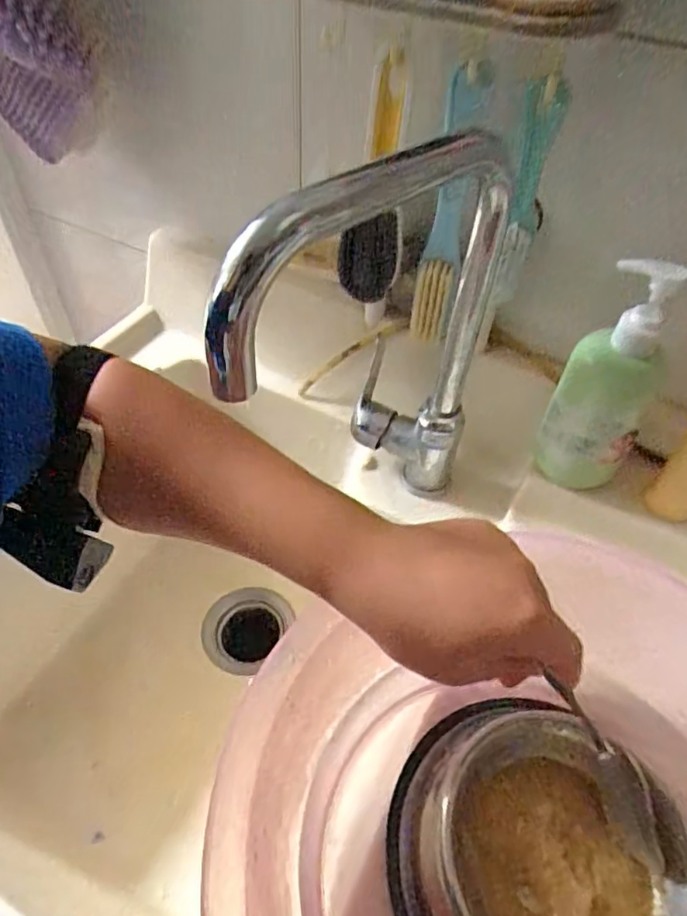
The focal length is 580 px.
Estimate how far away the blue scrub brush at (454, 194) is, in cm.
45.9
